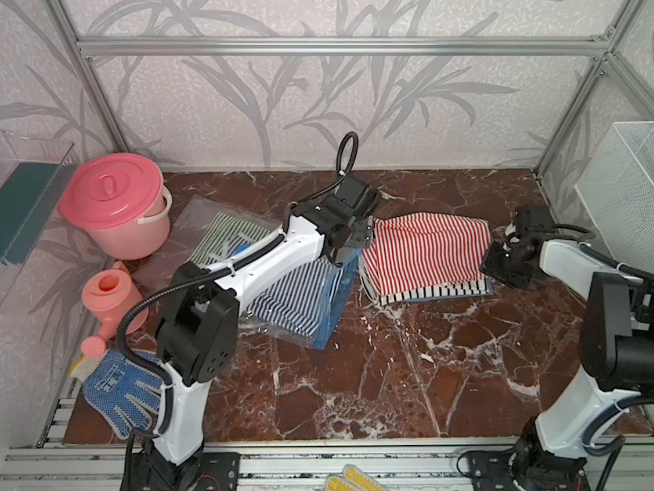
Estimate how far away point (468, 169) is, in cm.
124.0
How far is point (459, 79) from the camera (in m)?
1.06
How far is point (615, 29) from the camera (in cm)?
92.4
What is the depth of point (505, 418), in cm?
81.8
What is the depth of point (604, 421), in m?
0.55
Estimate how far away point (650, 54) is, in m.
0.88
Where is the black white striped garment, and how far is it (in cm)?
(479, 288), 97.0 cm
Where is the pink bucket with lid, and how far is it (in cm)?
(122, 204), 91.0 cm
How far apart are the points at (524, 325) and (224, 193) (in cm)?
80.6
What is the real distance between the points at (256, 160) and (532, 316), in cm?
81.8
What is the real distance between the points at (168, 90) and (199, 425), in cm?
77.8
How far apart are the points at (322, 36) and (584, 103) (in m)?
0.67
